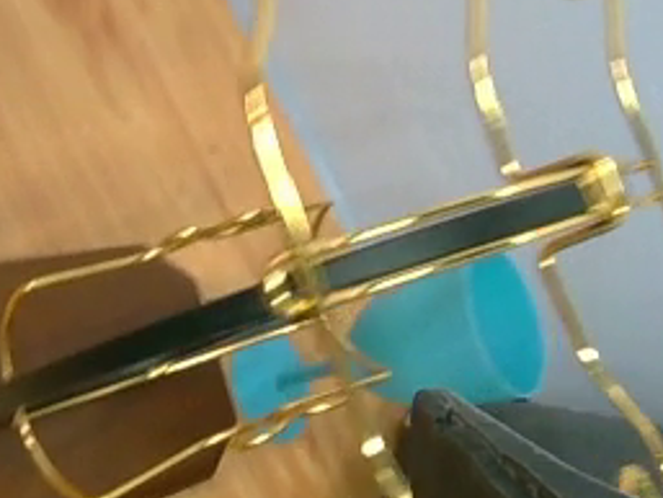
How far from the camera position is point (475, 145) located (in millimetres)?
711

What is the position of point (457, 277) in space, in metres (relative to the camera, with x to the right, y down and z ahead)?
(0.063, 0.015, 0.533)

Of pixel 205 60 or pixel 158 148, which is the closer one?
pixel 158 148

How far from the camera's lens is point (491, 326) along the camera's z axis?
57.3 cm

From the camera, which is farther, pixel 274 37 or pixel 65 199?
pixel 274 37

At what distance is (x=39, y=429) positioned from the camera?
464mm

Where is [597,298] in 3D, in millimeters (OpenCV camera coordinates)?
(178, 34, 717)

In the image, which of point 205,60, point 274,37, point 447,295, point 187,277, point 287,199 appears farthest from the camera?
point 274,37

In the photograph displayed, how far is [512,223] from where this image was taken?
0.311m

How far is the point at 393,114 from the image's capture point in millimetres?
728

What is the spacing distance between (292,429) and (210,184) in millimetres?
168

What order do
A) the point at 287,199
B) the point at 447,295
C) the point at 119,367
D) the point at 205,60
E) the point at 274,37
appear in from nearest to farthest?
the point at 287,199
the point at 119,367
the point at 447,295
the point at 205,60
the point at 274,37

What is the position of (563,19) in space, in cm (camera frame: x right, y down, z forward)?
(14.2, -14.2, 65.7)

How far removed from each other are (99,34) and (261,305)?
0.381 metres

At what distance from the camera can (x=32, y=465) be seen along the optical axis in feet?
1.495

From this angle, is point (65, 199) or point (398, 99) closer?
point (65, 199)

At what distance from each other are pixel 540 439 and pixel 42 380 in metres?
0.375

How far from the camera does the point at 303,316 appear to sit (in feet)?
0.866

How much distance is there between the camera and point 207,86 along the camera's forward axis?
2.249 ft

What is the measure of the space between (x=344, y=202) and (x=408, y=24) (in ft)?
0.468

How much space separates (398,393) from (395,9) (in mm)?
278

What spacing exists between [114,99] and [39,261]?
14.1 centimetres

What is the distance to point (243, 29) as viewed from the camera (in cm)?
74.1
